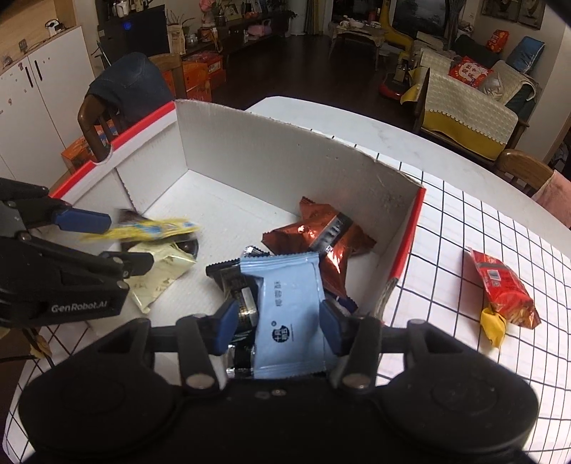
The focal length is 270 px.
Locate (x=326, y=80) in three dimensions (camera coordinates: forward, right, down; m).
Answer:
(2.194, 0.448, -1.574)

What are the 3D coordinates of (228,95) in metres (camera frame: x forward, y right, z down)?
(1.955, -0.434, -1.241)

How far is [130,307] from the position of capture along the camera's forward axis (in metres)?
0.230

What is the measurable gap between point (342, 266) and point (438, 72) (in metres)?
1.811

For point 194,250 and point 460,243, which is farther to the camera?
point 460,243

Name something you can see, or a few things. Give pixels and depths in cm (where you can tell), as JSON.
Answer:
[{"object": "grid-pattern tablecloth", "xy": [481, 250]}, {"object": "brown foil bag", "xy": [321, 235], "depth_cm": 20.9}, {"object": "light blue packet", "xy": [289, 303], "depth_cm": 16.9}, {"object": "red snack bag", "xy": [503, 289], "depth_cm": 19.9}, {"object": "black wrapper", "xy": [235, 281], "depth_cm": 19.9}]

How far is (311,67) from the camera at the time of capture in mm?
2387

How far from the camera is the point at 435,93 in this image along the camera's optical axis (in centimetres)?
132.2

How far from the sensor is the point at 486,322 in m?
0.205

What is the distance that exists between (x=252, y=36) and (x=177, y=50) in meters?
1.400

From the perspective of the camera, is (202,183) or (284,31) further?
(284,31)

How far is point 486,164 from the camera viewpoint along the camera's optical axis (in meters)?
1.447

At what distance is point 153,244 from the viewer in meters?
0.222

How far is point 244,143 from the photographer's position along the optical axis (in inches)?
10.26

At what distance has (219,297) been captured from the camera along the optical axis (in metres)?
0.244

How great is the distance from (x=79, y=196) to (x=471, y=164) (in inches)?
23.70

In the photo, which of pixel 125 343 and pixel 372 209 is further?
pixel 372 209

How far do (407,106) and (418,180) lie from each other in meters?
1.975
